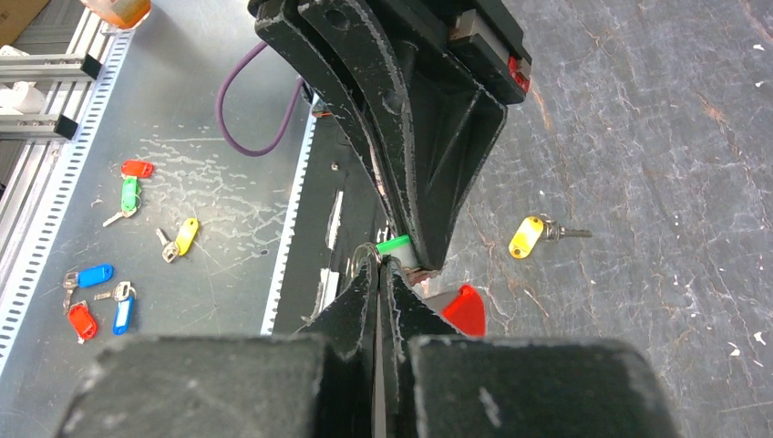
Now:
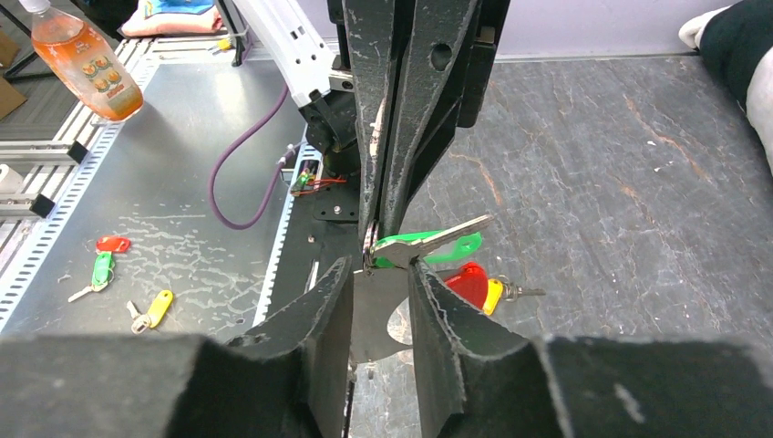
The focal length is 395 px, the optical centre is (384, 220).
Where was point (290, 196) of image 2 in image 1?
[312, 117]
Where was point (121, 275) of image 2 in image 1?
[148, 201]
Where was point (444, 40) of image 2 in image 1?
moved
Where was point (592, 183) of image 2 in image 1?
[667, 103]
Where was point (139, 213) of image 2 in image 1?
[159, 135]
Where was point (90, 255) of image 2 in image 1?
[117, 180]
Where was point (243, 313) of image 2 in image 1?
[267, 244]
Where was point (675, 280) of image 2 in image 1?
[755, 226]
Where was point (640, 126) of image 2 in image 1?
[747, 23]
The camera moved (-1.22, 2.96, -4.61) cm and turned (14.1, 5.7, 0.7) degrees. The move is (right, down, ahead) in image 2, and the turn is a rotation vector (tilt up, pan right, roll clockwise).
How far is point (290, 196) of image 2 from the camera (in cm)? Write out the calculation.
Match in image 1: (312, 117)
Lens distortion: small
Corrected for the turn = (312, 117) rotated by (-14.1, -5.7, -0.7) degrees = (273, 216)
Parallax in y = 216 - 196 = 20 px
Pixels from centre = 216 - 220 = -4 px
Depth = (focal length * move down - pixels from centre * move ahead) / parallax = (395 * 2.96 - (-4) * (-4.61)) / 20 = (1169.2 - 18.44) / 20 = 1150.76 / 20 = 57.5 cm
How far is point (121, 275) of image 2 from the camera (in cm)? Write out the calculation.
Match in image 1: (148, 201)
Lens distortion: small
Corrected for the turn = (148, 201) rotated by (-14.1, -5.7, -0.7) degrees = (86, 305)
Parallax in x = 86 - 121 = -35 px
Pixels from centre = 86 - 384 = -298 px
Depth = (focal length * move right - pixels from centre * move ahead) / parallax = (395 * (-1.22) - (-298) * (-4.61)) / (-35) = (-481.9 - 1373.78) / (-35) = -1855.68 / (-35) = 53.0 cm
